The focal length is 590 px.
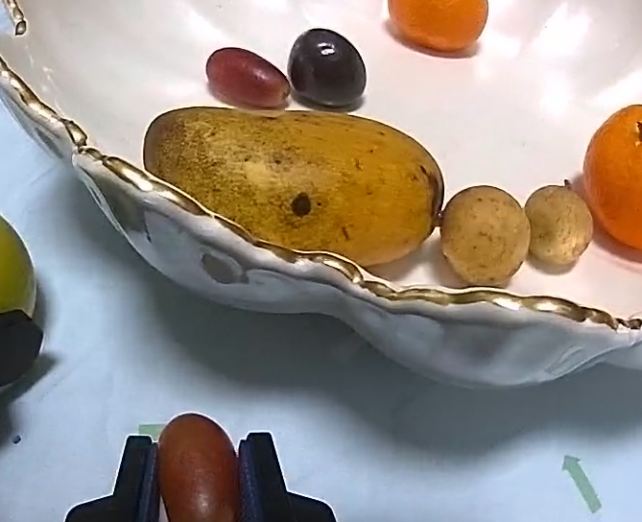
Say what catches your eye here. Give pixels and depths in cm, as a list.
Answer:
- dark purple round plum-like fruit [327, 69]: 19.7 cm
- speckled yellow-brown mango [289, 184]: 12.2 cm
- small reddish-brown oblong fruit [200, 484]: 10.8 cm
- small red oblong fruit [248, 76]: 19.7 cm

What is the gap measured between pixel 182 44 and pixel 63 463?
0.555ft

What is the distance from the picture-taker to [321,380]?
0.142 m

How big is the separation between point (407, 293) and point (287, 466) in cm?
6.3

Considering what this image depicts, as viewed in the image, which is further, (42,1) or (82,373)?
(42,1)

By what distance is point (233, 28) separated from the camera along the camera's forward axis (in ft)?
0.793

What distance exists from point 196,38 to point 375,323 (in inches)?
7.01

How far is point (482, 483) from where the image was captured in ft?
0.420

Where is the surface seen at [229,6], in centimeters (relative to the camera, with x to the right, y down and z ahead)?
(-3.6, -11.4, 24.5)

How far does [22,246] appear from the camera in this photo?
129 mm

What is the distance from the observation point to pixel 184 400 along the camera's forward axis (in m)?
0.134

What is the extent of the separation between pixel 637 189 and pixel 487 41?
131 mm

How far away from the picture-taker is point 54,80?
14.1 cm

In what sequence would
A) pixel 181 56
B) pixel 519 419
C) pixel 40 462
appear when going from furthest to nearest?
pixel 181 56, pixel 519 419, pixel 40 462

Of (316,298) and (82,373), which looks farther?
(82,373)

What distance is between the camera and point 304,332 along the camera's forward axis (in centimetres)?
15.1

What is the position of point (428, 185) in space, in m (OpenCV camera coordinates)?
(0.026, -0.018, 0.141)

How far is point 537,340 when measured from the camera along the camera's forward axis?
7.9 cm
